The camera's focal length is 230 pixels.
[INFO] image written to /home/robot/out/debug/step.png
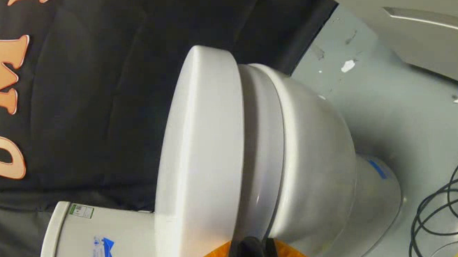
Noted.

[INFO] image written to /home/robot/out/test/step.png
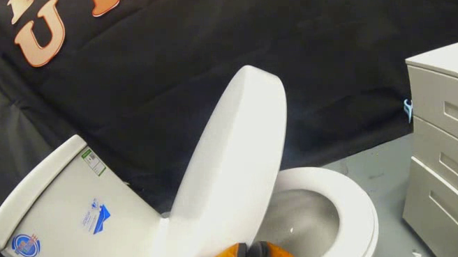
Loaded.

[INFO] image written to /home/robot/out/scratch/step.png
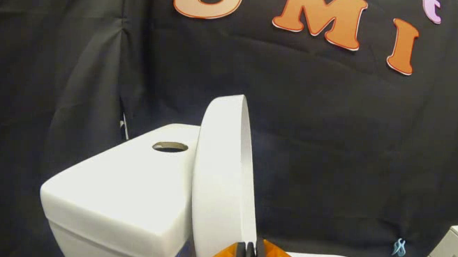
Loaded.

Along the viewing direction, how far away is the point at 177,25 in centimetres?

Depth: 96.9 cm.

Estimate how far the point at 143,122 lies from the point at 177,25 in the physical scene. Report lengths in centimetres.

59.6 cm

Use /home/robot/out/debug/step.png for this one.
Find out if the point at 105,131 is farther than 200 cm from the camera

no

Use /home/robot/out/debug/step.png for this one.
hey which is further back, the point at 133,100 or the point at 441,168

That would be the point at 133,100.

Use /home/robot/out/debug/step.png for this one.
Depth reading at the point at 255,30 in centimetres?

It's about 105.4 cm away.

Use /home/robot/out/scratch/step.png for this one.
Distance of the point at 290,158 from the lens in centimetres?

Its depth is about 106.7 cm.

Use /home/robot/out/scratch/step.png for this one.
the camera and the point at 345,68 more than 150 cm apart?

no

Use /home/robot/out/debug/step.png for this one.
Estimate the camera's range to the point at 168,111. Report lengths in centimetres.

It's 113.1 cm away.

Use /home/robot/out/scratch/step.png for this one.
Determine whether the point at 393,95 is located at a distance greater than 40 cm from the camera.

yes

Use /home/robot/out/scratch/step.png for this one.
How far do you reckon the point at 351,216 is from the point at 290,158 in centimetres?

Best guess: 60.9 cm.

